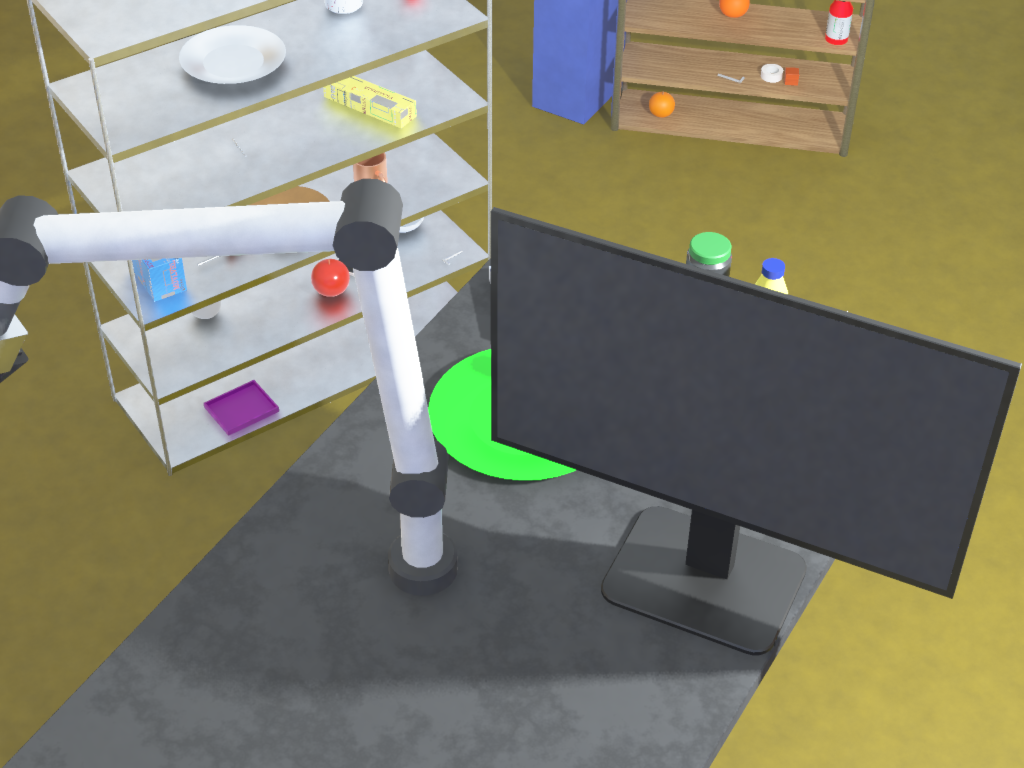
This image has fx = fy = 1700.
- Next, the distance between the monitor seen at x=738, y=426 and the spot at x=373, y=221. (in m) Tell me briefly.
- ~0.49 m
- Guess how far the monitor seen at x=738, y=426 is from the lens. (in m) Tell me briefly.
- The monitor seen at x=738, y=426 sits about 1.88 m away.
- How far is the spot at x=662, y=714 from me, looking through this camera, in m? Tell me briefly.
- I'd estimate 1.94 m.
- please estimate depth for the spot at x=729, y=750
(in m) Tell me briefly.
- The spot at x=729, y=750 sits about 2.89 m away.
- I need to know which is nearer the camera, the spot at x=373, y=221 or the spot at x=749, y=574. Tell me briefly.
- It's the spot at x=373, y=221.
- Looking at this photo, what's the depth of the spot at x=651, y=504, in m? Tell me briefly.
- That's 2.18 m.
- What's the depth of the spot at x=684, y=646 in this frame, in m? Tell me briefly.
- I'd estimate 2.01 m.
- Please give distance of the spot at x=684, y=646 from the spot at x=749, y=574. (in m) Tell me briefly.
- Best guess: 0.13 m.
